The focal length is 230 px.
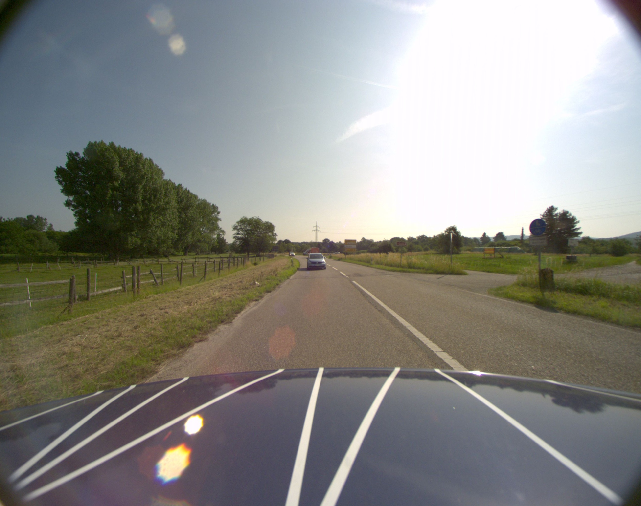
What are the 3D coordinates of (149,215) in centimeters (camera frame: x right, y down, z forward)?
(-4817, -1133, 6299)

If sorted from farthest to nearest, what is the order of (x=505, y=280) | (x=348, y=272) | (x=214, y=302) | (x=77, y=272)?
(x=77, y=272), (x=348, y=272), (x=505, y=280), (x=214, y=302)

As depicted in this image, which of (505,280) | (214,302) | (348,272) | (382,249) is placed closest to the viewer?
(214,302)

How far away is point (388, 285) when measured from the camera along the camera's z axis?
10519 millimetres

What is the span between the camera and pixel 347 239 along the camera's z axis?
4401cm

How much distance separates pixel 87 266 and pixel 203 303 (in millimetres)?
55980

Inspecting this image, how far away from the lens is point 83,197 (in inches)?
2175

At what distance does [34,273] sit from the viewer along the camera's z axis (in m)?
30.3

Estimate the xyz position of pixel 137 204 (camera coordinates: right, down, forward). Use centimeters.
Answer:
(-4823, -1339, 5907)

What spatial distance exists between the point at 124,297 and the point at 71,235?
3112 inches

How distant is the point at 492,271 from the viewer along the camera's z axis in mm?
14951

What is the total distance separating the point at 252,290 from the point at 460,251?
217 ft

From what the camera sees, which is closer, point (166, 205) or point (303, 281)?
point (303, 281)

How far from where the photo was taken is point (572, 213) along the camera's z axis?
79567 mm

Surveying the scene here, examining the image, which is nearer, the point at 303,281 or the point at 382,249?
the point at 303,281

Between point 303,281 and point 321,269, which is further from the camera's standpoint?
point 321,269

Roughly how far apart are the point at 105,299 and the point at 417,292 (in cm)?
1527

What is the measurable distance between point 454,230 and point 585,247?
33.2 m

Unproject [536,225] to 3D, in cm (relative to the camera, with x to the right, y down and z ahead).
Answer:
(734, -101, 769)

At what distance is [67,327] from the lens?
21.2ft

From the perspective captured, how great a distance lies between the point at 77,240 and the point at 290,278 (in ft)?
250

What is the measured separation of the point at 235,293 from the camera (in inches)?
354

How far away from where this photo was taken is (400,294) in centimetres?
837
